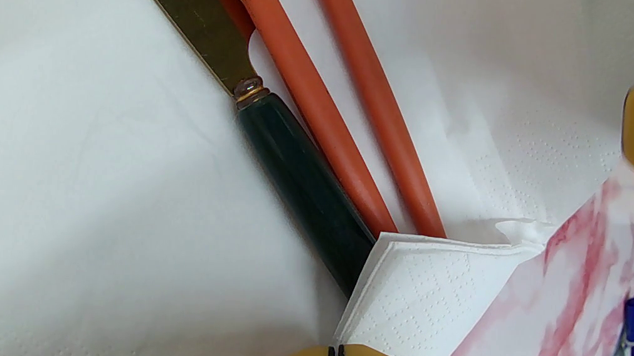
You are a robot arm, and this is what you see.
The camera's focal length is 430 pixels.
**Judging by the image, how wide do you think the dark green handle located at (301, 179) is? [cm] Just the number.**
1.1

**How long is the dark green handle located at (301, 179) physically? [cm] Just the number.**
4.6

